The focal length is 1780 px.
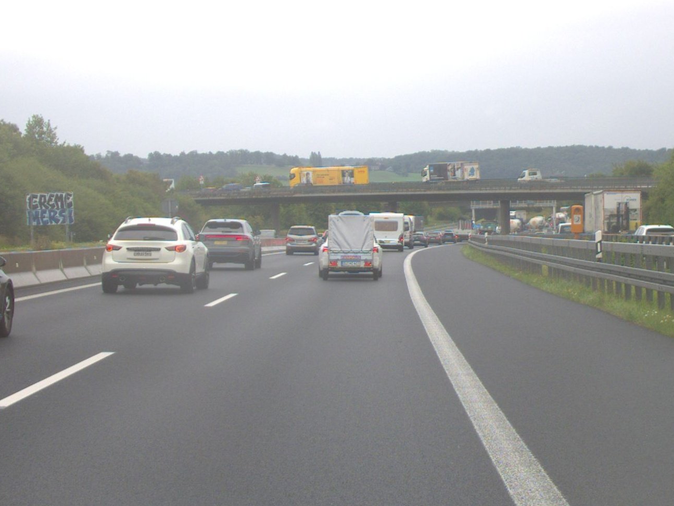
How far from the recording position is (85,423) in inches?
533

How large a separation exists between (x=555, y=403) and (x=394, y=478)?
4663mm

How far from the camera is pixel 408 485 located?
1032 cm

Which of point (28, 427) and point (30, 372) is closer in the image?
point (28, 427)

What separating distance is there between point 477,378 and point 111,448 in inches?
244

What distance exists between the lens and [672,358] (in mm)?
19958

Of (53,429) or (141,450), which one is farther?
(53,429)

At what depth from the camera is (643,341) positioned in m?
23.0

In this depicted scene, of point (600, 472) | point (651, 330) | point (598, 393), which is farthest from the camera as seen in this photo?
point (651, 330)

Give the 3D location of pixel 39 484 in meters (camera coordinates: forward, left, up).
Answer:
(10.45, 1.73, -1.34)

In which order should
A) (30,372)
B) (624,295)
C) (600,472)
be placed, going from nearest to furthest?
(600,472), (30,372), (624,295)

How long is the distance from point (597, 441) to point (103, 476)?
377cm

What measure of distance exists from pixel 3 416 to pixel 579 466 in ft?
16.1

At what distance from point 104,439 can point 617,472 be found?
373cm

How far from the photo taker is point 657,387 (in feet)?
54.3

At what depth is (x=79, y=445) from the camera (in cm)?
1217

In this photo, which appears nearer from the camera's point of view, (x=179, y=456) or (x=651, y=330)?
(x=179, y=456)

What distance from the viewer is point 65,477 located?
10.8m

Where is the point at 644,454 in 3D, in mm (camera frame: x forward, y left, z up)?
(11946, -2067, -1344)

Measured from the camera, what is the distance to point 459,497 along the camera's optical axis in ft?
32.8

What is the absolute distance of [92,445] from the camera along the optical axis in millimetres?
12405

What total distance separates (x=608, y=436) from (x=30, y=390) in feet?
18.6

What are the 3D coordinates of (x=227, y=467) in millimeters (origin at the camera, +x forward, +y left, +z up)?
(11275, 687, -1344)
